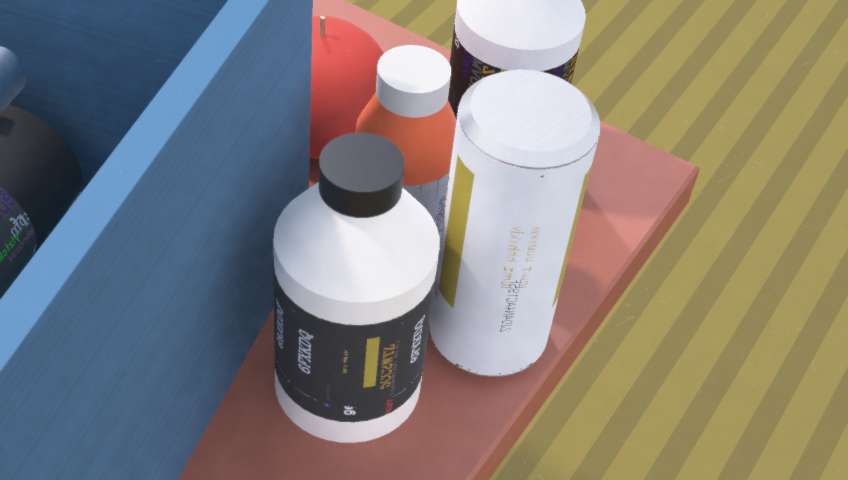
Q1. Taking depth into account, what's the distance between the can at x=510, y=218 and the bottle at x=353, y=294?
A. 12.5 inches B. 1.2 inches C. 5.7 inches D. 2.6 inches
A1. D. 2.6 inches

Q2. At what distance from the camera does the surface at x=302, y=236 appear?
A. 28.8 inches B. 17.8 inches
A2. B. 17.8 inches

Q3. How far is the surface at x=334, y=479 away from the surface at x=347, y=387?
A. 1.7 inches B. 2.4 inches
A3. A. 1.7 inches

